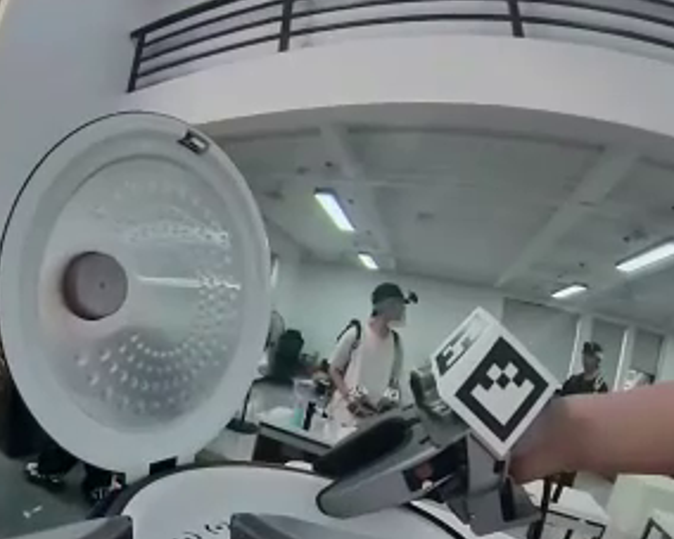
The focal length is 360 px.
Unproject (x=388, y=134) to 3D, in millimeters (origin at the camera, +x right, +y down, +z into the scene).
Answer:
(431, -1048, 2967)

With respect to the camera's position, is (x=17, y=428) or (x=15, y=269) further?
(x=17, y=428)

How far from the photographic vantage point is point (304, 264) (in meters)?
6.488

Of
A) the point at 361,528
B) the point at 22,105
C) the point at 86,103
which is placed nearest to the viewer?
the point at 361,528

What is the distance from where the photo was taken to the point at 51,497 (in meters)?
1.100

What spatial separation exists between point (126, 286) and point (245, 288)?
147 mm

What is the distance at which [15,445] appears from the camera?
1.258 meters

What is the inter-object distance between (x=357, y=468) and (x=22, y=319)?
266 millimetres

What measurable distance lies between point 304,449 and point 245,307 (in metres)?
1.929

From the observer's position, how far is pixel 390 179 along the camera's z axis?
146.05 inches

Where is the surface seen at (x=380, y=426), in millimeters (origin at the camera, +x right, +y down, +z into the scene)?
(44, 131, 305)

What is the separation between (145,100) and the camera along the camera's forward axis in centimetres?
262.3

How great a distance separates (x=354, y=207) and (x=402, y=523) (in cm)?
459.3

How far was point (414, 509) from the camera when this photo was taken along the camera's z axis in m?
0.267

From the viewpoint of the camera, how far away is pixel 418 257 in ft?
19.967

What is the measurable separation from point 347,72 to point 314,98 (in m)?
0.256

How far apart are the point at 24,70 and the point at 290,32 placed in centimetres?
204.8

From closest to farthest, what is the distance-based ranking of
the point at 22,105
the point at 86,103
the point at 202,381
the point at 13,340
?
the point at 13,340 < the point at 202,381 < the point at 22,105 < the point at 86,103

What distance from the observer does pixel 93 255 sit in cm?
18.5

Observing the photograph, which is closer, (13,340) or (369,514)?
(13,340)

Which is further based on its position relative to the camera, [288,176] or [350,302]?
[350,302]

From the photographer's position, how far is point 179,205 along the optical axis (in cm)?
26.5

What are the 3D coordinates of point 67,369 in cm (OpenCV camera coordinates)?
(-15.5, 5.6, 16.3)
